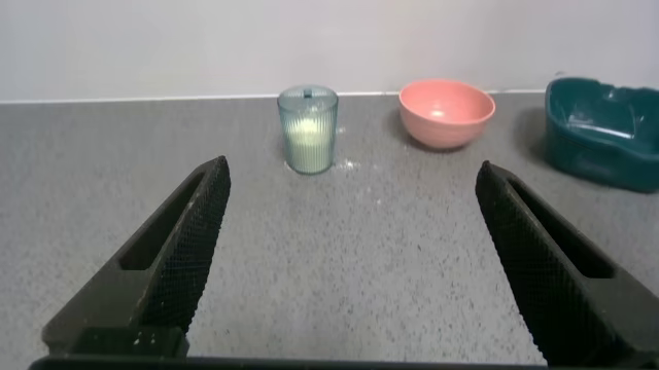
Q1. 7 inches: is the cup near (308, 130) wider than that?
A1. No

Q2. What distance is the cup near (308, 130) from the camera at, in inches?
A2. Depth: 17.7 inches.

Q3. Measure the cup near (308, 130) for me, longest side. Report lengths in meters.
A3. around 0.133 meters

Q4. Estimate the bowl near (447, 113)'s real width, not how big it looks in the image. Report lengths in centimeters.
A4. About 13.7 centimeters across.

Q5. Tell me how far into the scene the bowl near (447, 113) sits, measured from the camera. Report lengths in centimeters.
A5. 57.4 centimeters, roughly.

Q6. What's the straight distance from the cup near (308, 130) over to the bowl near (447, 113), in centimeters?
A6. It's about 27.0 centimeters.

